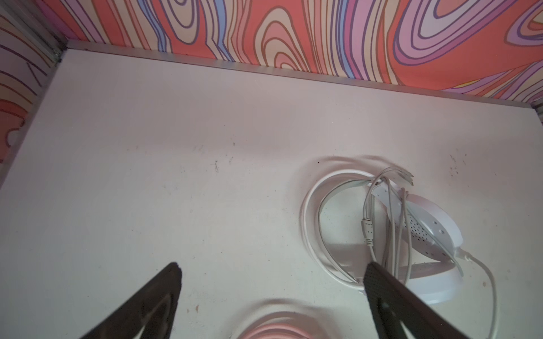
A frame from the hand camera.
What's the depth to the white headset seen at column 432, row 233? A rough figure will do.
~27 centimeters

